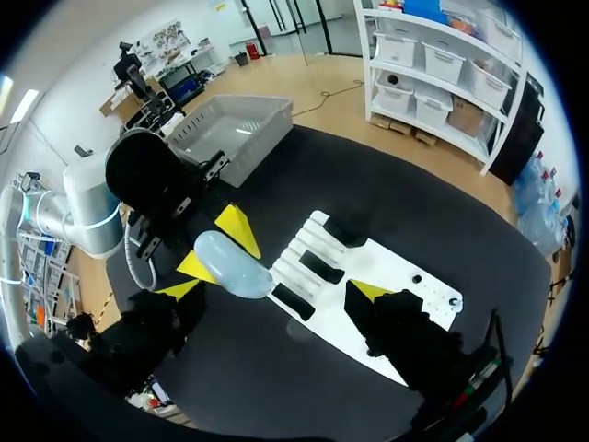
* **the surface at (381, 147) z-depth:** 1275 mm
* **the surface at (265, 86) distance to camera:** 2215 mm
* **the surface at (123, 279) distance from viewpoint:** 375 mm
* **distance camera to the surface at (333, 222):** 273 mm
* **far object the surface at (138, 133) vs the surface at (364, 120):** The surface at (364, 120)
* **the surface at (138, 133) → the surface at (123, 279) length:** 469 mm
